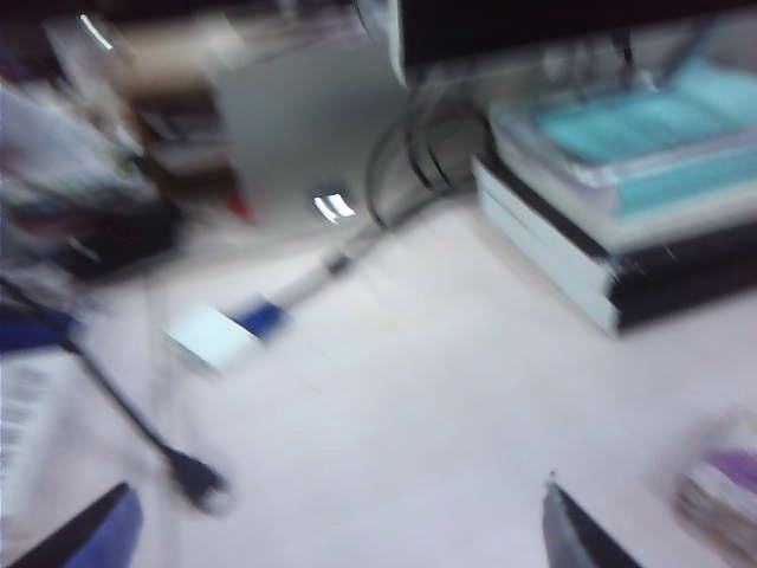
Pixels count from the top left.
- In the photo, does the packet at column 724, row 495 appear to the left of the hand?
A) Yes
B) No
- B)
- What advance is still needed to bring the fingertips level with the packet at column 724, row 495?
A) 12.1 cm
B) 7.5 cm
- A)
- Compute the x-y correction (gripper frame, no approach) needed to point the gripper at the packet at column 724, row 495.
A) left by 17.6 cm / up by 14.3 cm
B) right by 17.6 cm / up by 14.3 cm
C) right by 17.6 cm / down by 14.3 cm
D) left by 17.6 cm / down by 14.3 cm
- C)
